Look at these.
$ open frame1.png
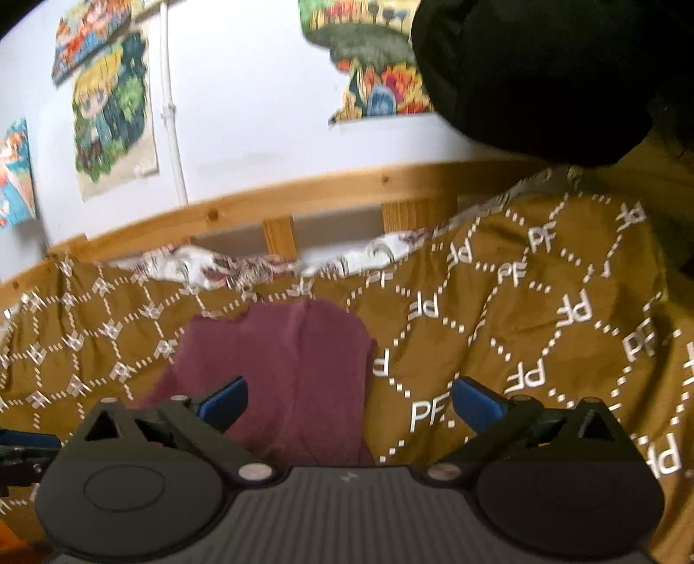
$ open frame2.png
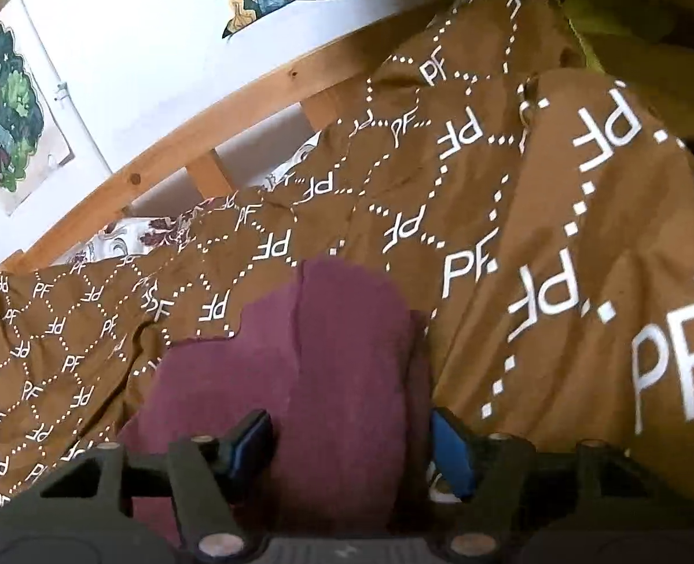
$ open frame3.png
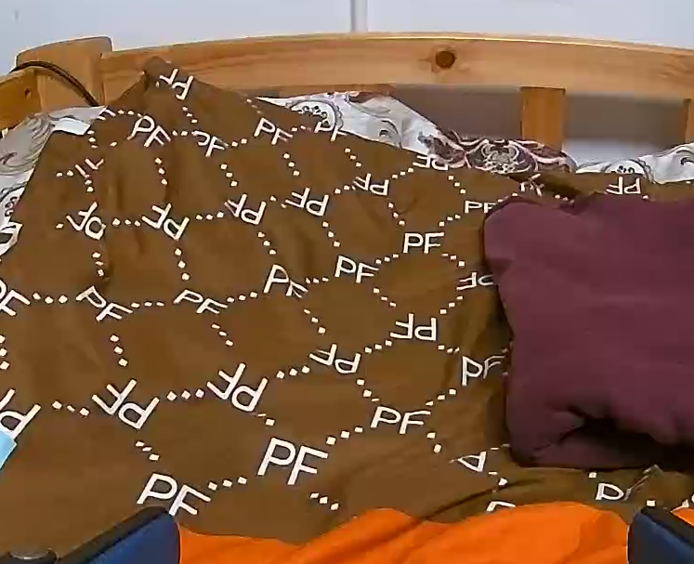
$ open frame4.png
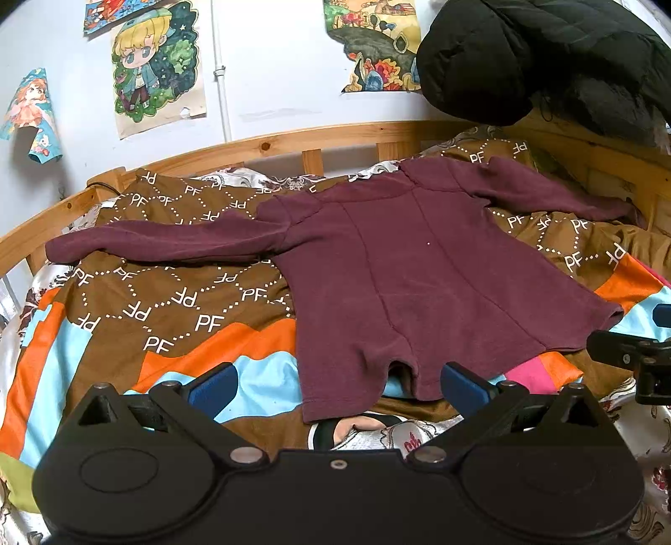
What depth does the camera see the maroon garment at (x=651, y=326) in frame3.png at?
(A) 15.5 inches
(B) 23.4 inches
(A)
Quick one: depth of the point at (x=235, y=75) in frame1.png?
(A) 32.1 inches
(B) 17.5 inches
(B)
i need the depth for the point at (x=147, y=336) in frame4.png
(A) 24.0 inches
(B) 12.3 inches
(B)
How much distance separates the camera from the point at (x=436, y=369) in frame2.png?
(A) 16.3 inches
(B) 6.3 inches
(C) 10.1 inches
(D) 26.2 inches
(B)
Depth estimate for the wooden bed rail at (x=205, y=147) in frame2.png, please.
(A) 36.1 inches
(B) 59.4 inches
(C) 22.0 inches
(C)
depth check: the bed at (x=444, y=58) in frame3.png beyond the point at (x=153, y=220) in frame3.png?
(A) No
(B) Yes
(B)
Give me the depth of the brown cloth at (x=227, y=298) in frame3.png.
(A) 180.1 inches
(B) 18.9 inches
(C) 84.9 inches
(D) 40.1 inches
(B)
